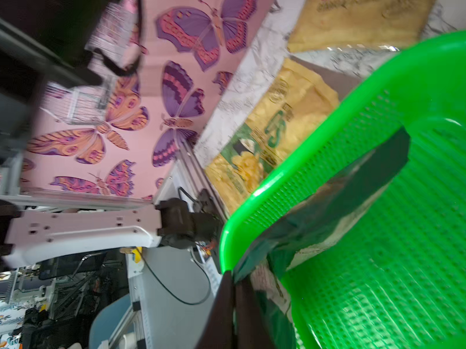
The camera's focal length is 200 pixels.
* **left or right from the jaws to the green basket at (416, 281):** right
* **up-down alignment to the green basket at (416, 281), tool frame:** down 11.5 centimetres
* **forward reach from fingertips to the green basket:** 8.5 centimetres
